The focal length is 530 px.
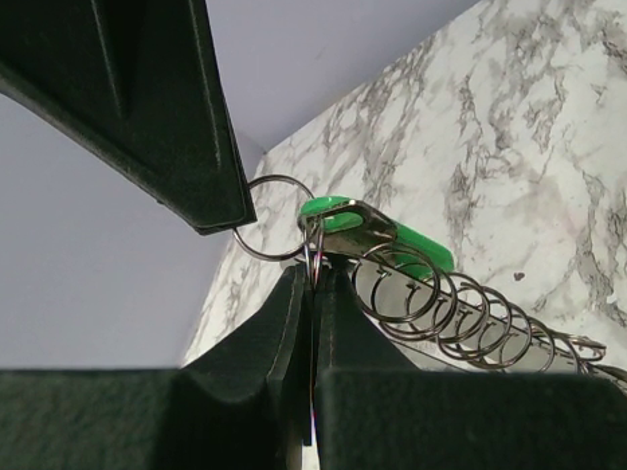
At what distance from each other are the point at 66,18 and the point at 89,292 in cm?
70.6

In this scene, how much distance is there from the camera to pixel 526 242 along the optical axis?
0.407 meters

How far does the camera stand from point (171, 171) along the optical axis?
0.129m

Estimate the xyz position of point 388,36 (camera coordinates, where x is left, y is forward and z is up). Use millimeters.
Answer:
(-116, 795, 306)

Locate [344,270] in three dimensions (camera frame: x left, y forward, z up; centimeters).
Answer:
(-0.8, 14.1, -0.9)

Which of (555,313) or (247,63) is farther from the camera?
(247,63)

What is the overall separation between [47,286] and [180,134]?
69.1cm

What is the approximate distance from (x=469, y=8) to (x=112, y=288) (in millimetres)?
645

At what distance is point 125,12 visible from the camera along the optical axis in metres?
0.124

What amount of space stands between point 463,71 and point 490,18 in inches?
3.44

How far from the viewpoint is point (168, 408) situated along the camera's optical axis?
3.8 centimetres

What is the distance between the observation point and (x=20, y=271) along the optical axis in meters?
0.714

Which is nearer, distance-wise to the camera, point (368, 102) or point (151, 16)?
point (151, 16)

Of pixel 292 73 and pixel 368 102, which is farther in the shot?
pixel 292 73

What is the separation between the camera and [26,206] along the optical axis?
2.436ft

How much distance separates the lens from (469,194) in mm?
492

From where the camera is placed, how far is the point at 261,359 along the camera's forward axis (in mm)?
84
